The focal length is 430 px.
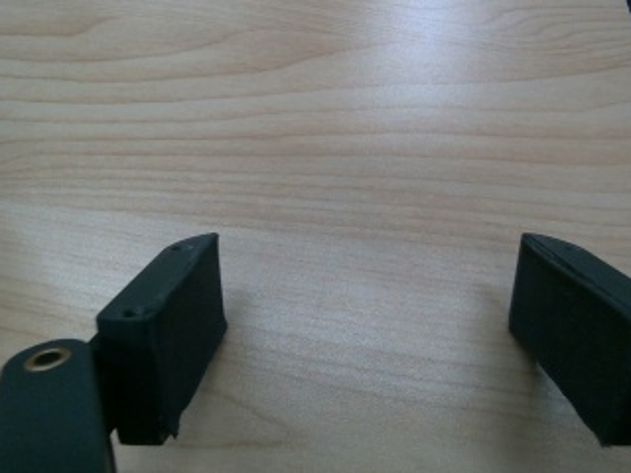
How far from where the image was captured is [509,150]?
0.423 ft

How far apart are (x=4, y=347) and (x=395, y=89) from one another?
0.132m

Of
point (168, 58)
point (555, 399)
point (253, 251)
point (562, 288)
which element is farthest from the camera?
point (168, 58)

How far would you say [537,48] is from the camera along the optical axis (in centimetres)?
15.2

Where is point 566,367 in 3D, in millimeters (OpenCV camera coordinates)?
(43, 23, 72)

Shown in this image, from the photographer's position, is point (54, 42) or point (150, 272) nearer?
point (150, 272)

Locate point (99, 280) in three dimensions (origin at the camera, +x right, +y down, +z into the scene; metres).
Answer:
(-0.055, 0.011, 0.112)

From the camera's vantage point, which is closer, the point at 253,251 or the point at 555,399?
the point at 555,399

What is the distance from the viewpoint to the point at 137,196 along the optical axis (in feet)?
0.411

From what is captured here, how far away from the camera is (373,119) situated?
0.137 metres

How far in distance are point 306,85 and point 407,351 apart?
0.308 feet

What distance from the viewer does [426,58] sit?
0.151 m

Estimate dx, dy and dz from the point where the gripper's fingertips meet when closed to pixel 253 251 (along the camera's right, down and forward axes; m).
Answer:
(-0.030, -0.003, 0.003)

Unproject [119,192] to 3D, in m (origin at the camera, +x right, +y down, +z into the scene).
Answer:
(-0.057, -0.013, 0.126)

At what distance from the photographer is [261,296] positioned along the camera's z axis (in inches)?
4.28

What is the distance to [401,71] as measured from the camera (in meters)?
0.148

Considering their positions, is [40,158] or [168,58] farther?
[168,58]

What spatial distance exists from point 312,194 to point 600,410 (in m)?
0.084

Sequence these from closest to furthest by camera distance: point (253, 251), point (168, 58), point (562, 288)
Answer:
point (562, 288), point (253, 251), point (168, 58)

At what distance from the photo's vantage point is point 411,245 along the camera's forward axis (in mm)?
114

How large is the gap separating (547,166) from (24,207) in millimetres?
153

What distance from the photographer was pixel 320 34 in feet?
0.520

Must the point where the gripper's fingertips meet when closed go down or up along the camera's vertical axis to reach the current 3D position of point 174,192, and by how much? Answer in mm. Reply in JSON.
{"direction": "up", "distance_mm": 19}

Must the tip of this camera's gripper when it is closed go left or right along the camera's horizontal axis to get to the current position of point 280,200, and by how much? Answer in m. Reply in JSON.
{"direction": "left", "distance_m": 0.023}

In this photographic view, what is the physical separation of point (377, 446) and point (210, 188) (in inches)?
3.20

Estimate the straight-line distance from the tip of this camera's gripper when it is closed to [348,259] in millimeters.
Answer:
5

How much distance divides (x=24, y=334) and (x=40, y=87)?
89mm
